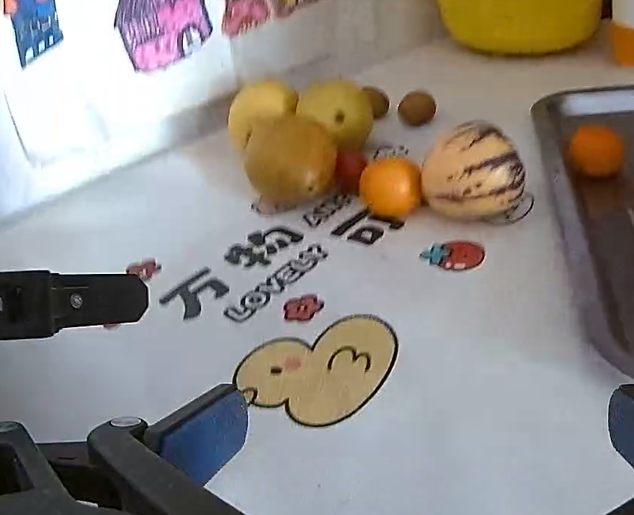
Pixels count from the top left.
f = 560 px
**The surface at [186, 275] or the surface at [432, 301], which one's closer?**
the surface at [432, 301]

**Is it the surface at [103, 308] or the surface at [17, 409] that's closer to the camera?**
the surface at [103, 308]

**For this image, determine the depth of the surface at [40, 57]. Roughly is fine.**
~333 mm

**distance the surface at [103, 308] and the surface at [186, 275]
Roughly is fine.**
~102 mm

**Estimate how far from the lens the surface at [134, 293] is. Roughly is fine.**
~207 mm

